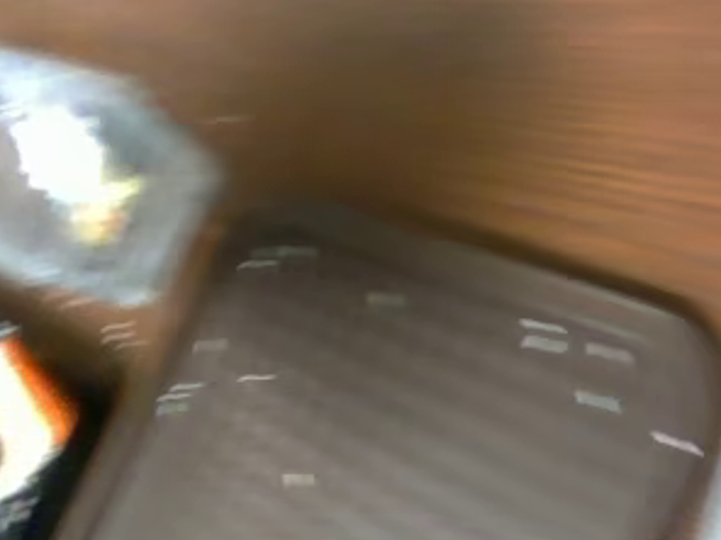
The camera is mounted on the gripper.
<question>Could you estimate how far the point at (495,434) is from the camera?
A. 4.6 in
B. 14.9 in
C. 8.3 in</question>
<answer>B. 14.9 in</answer>
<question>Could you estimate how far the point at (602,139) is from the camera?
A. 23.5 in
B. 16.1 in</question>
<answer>B. 16.1 in</answer>
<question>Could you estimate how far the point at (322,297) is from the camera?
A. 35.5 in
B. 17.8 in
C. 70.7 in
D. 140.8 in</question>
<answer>B. 17.8 in</answer>
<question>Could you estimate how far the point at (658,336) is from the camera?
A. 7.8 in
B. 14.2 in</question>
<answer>B. 14.2 in</answer>
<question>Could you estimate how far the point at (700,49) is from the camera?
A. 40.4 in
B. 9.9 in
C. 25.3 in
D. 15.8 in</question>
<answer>D. 15.8 in</answer>
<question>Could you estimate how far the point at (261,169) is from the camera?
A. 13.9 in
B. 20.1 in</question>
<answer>B. 20.1 in</answer>
